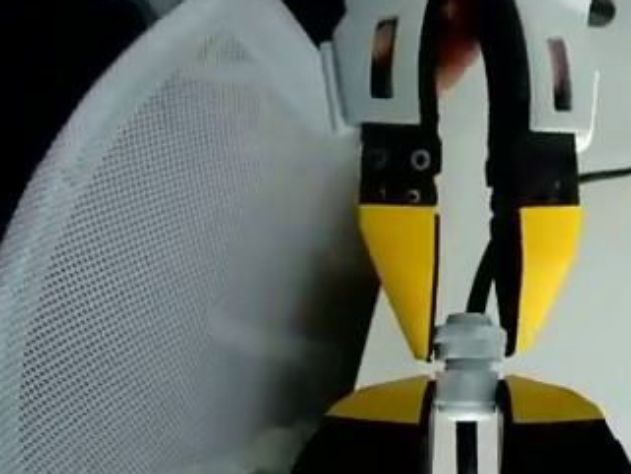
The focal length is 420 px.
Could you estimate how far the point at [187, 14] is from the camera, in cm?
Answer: 23.5
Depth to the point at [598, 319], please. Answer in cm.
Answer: 21.3
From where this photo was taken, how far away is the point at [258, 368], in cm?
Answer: 27.7
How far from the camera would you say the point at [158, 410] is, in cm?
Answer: 23.1
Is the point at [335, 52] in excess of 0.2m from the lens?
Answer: No.
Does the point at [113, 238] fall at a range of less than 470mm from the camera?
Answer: Yes.
